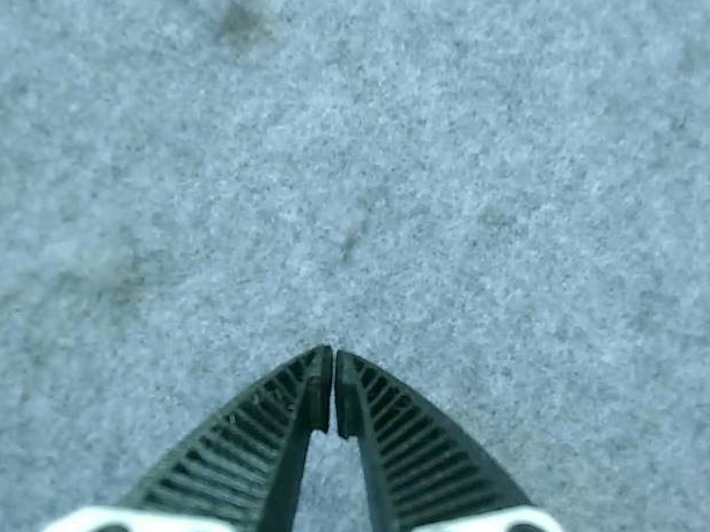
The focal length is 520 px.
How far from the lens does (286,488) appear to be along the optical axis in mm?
92

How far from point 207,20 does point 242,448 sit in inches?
5.19

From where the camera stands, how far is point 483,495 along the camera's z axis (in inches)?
3.20

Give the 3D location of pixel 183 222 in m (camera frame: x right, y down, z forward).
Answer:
(-0.049, -0.012, 0.150)

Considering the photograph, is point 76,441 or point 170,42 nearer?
point 76,441

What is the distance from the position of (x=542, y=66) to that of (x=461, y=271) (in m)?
0.07

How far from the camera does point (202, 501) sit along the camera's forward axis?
8.1 cm

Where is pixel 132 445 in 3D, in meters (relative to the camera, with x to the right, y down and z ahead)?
(-0.058, 0.047, 0.138)

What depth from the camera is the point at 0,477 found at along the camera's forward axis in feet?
0.45

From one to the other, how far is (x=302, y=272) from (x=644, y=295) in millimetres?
95

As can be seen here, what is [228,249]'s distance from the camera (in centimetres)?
14.8

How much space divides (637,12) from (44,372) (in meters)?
0.20

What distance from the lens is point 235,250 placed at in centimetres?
14.8

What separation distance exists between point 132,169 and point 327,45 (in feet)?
0.23

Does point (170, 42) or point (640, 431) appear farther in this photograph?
point (170, 42)

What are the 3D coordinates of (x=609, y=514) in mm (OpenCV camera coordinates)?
(64, 63, 130)

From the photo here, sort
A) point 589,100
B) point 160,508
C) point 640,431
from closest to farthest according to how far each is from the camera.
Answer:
point 160,508 → point 640,431 → point 589,100

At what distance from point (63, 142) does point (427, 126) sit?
0.353ft

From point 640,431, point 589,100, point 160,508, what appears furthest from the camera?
point 589,100

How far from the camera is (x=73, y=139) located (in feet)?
0.52

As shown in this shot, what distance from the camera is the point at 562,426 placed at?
135 millimetres

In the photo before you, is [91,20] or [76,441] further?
[91,20]

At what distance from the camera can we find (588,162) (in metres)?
0.15
